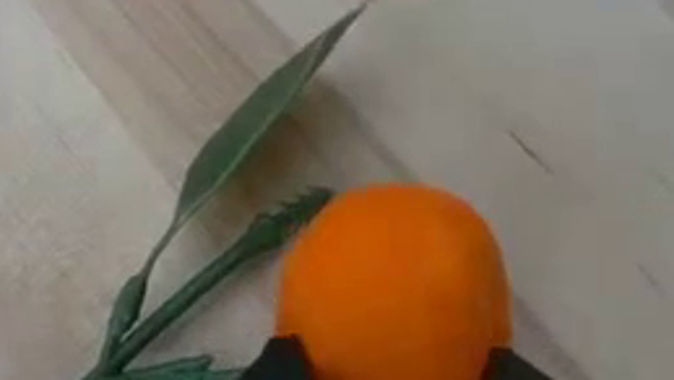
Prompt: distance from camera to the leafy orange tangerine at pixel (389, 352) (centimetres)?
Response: 9.7 centimetres

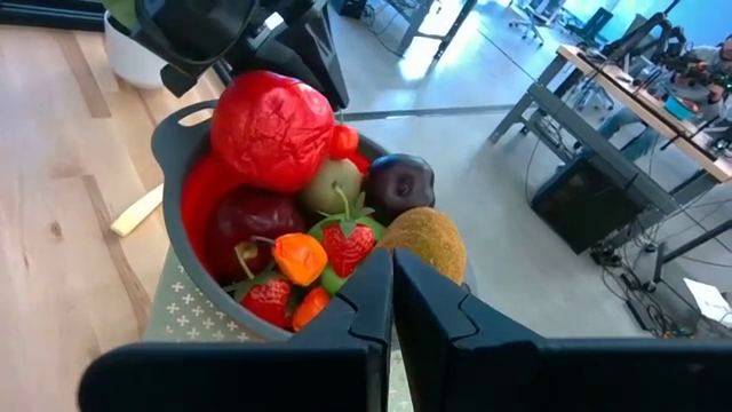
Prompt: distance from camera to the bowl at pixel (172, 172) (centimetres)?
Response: 21.7 centimetres

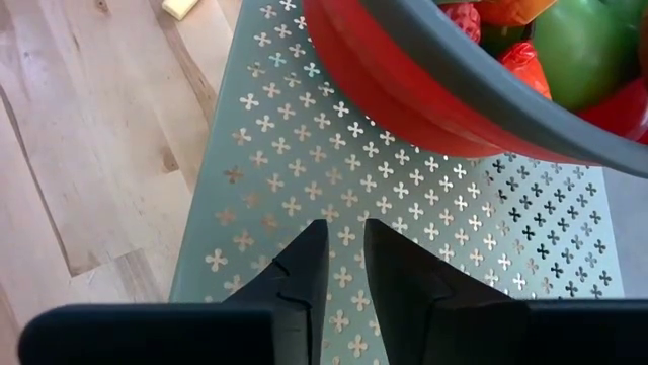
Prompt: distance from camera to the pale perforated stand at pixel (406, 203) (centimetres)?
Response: 14.6 centimetres

